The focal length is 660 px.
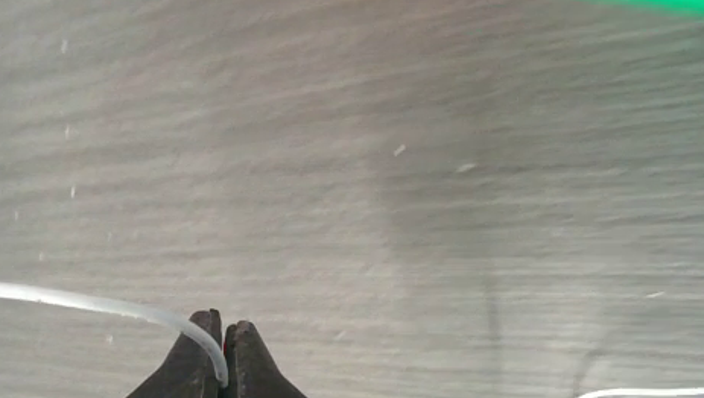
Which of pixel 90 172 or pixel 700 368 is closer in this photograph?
pixel 700 368

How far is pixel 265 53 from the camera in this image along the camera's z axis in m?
0.237

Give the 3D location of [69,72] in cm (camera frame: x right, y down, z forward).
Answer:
(-12.2, -5.5, 27.3)

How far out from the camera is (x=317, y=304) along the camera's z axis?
0.802 ft

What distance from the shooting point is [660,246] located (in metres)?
0.200

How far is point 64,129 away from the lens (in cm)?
27.9

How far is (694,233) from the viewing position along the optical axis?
0.646 ft

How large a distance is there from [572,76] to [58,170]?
0.212 m

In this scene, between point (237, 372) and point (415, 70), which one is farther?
point (415, 70)

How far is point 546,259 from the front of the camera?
21.2 cm

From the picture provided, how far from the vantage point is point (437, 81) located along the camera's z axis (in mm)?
216

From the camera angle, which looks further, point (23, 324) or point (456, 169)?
point (23, 324)

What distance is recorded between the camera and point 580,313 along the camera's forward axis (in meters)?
0.211

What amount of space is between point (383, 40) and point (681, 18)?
8.0cm

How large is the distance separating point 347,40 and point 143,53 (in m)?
0.086

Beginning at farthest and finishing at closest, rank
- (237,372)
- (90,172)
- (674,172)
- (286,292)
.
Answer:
(90,172)
(286,292)
(674,172)
(237,372)

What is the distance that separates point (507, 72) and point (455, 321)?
0.081m

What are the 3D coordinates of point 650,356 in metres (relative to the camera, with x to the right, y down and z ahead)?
(0.086, 0.047, 0.205)

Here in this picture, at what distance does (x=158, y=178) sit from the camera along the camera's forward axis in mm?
264

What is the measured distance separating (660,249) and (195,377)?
0.149 m

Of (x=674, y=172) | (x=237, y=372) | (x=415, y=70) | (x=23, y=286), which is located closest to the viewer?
(x=237, y=372)

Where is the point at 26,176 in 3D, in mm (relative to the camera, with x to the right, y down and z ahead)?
(-154, -11, 294)

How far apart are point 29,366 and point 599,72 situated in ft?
0.950
